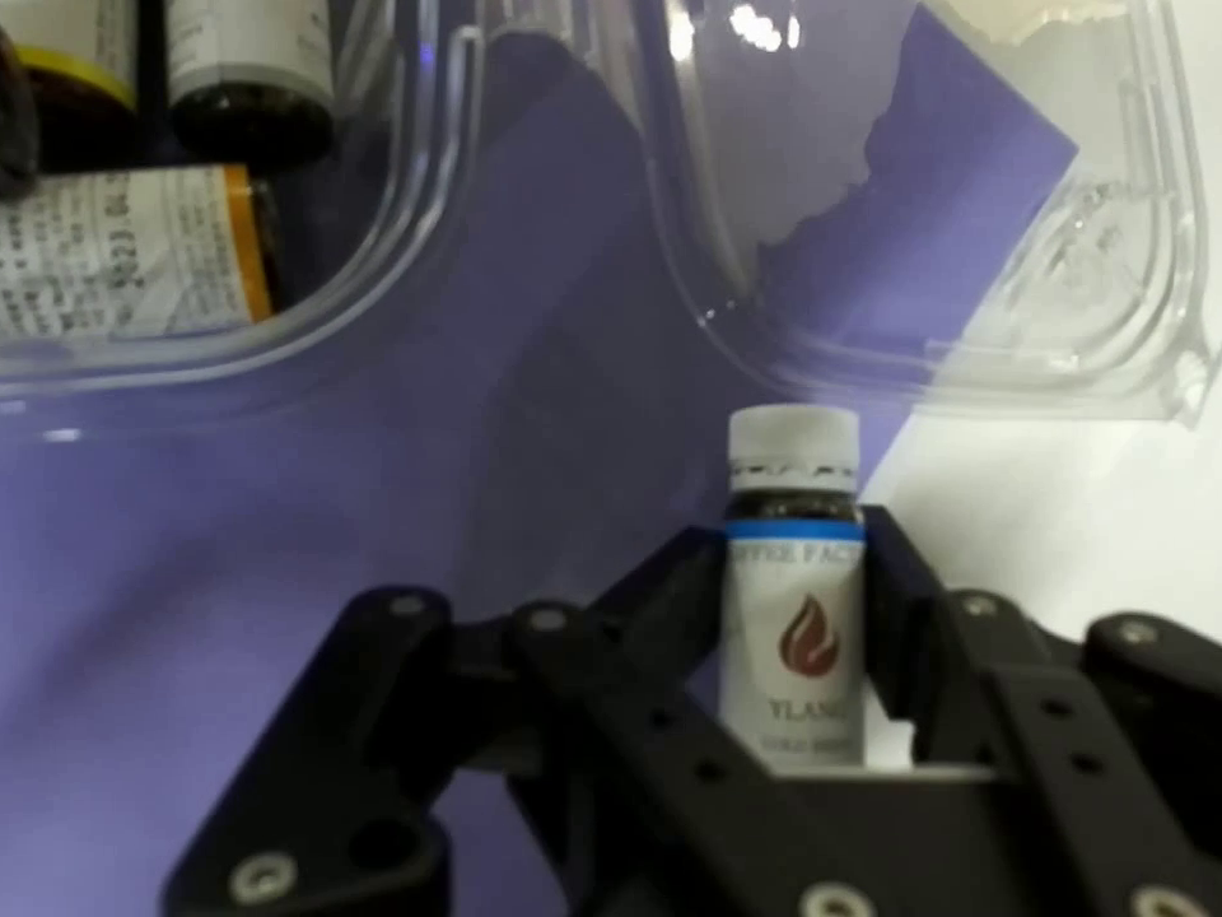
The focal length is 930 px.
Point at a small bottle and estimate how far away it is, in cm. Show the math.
Position in the image: (792, 583)
Opposite edges: (724, 587), (862, 587)
Span in pixels = 862 - 724 = 138 px
Physical span ~ 2.2 cm
Depth = focal length * physical span / span in pixels = 930 * 2.2 / 138 = 14.8 cm
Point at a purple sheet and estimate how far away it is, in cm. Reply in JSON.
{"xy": [69, 600], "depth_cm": 14.2}
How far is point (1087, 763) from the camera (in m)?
0.090
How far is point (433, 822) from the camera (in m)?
0.093
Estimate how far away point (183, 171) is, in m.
0.132
